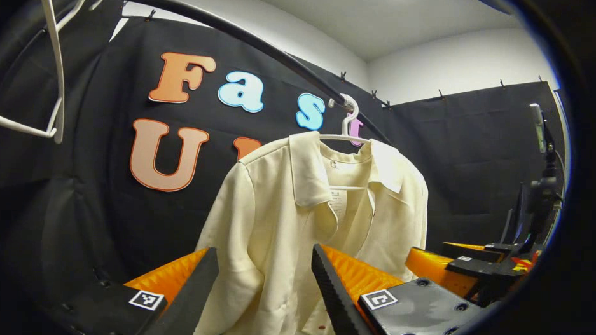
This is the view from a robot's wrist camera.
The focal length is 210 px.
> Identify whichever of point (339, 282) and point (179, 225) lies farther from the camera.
Point (179, 225).
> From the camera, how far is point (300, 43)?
135.0 centimetres.
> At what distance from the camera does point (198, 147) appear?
76.4 centimetres.
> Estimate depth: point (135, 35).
56.5 centimetres.
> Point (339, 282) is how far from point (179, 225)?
81.2 centimetres.
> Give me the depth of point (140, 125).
63.9 centimetres.
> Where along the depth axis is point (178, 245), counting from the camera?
69.5 centimetres.
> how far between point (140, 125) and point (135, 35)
60.4 centimetres.
